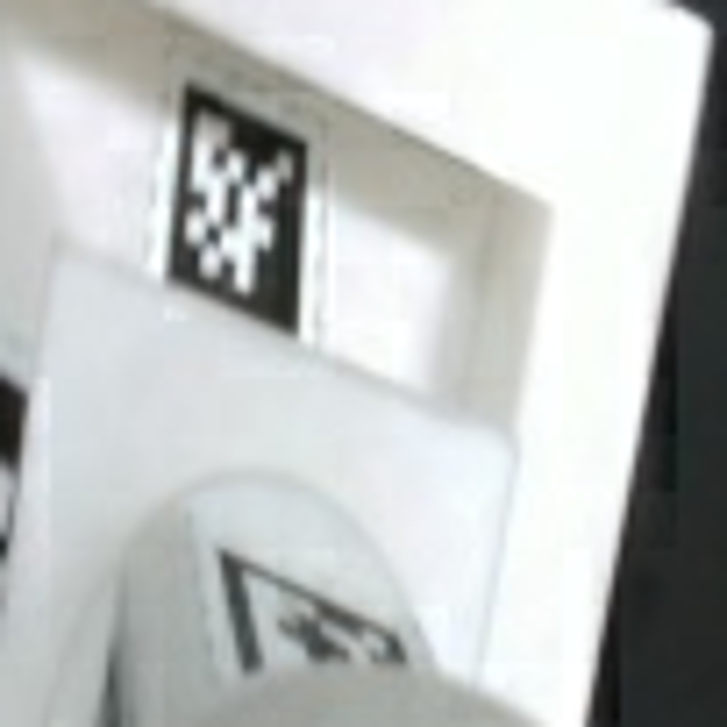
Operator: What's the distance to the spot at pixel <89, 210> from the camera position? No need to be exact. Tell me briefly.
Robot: Estimated at 169 millimeters.
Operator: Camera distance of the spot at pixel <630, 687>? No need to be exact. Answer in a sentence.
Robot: It's 223 millimeters away.
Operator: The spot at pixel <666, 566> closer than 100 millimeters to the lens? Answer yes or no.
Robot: no
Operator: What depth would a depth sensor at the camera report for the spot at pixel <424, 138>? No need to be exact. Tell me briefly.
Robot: Roughly 167 millimeters.
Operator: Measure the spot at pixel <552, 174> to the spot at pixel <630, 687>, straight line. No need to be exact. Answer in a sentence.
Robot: I get 76 millimeters.
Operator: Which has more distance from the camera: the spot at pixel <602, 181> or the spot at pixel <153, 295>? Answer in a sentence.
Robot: My answer is the spot at pixel <602, 181>.
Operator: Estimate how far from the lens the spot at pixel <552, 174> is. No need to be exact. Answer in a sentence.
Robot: Its depth is about 173 millimeters.
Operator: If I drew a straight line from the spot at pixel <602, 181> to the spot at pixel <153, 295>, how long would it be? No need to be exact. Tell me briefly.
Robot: Estimated: 78 millimeters.
